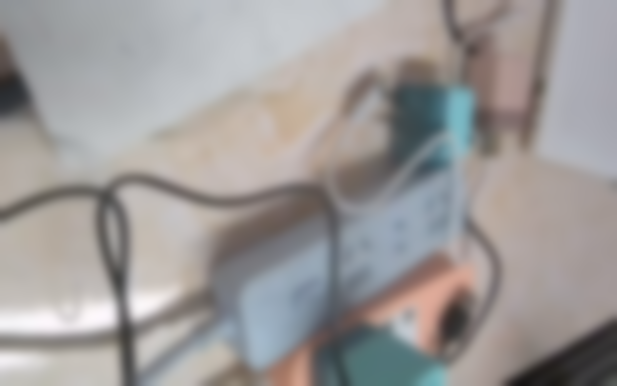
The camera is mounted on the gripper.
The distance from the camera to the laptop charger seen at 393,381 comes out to 23.0 cm.
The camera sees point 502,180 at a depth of 41.7 cm.
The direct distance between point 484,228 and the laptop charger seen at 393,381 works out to 20.8 cm.
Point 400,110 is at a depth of 30.6 cm.
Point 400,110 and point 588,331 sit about 41.4 cm from each other.
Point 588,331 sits 59.8 cm from the camera.
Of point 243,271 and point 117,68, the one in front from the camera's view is point 117,68.
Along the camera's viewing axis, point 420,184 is 29.4 cm out.
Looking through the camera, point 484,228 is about 41.0 cm away.
